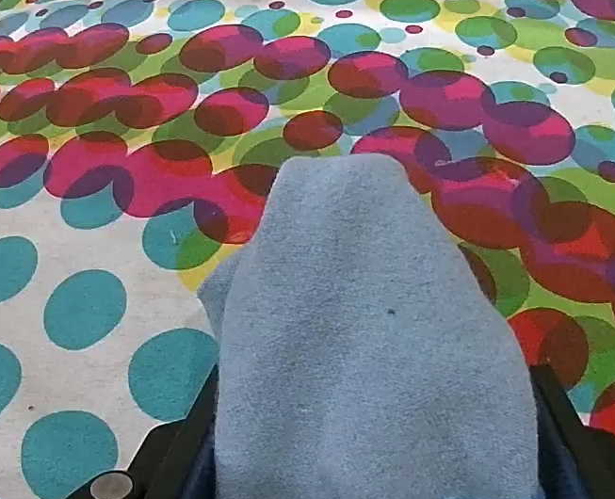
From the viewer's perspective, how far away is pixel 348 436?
8.7 cm

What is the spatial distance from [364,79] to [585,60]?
0.085m

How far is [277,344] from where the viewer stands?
94 millimetres

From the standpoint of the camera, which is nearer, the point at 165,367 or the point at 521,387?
the point at 521,387

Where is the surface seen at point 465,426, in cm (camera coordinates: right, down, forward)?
(2.4, 2.7, 8.4)

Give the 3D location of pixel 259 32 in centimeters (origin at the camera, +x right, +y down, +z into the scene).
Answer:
(-2.0, -8.3, 21.2)

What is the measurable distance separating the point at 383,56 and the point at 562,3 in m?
0.092

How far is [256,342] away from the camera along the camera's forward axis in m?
0.095

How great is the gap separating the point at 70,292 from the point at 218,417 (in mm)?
75

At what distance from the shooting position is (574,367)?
122 mm

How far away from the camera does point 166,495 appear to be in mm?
77

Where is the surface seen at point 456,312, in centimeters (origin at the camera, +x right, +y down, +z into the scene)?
(2.4, 1.0, 9.2)

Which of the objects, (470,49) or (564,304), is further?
(470,49)

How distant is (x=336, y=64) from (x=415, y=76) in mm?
28

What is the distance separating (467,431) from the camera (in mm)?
83

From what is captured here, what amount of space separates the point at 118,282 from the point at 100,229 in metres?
0.021

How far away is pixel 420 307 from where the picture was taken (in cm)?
9.3

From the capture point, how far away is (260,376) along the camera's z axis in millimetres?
93

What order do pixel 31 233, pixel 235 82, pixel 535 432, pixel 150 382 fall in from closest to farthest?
1. pixel 535 432
2. pixel 150 382
3. pixel 31 233
4. pixel 235 82

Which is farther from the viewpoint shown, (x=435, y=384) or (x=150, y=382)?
(x=150, y=382)

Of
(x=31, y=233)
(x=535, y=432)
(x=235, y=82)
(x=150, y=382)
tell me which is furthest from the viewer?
(x=235, y=82)

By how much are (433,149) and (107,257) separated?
99mm

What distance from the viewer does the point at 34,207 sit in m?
0.167
